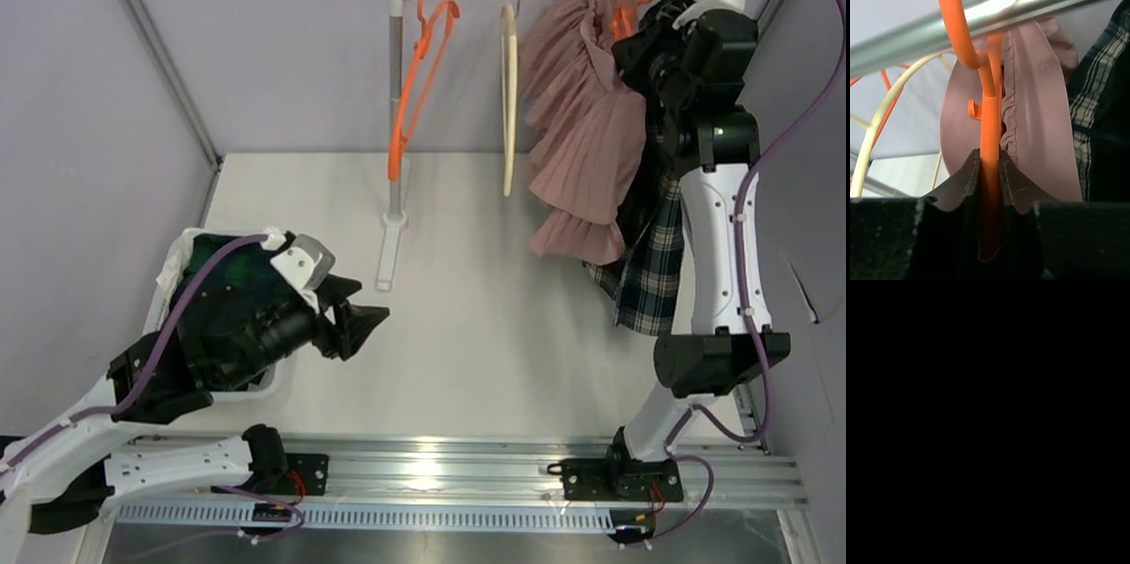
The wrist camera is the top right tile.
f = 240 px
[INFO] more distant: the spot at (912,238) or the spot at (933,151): The spot at (933,151)
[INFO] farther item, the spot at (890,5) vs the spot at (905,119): The spot at (905,119)
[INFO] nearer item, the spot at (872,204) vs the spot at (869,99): The spot at (872,204)
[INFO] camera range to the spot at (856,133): 27.9 inches
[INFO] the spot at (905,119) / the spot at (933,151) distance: 6.3 inches
